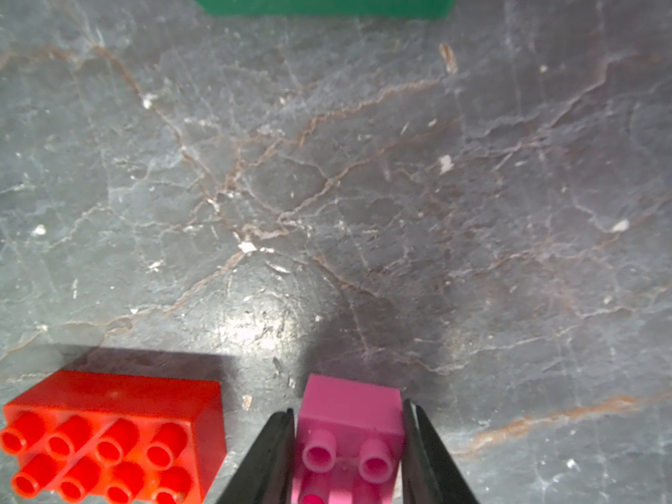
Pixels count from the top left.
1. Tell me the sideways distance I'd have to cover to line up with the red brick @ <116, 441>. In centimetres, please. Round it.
7 centimetres to the left, roughly.
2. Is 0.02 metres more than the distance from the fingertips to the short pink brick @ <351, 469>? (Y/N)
Y
